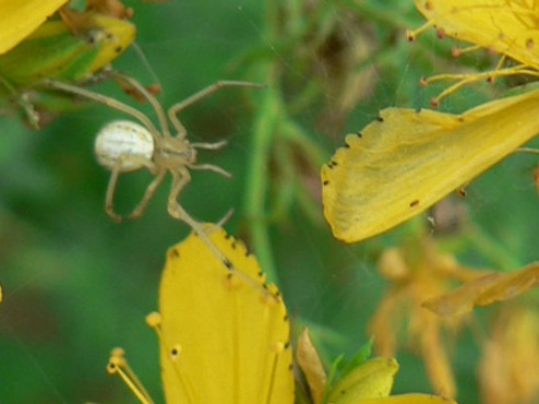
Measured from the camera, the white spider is 7.7 cm away.
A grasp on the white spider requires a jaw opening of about 1.0 cm.
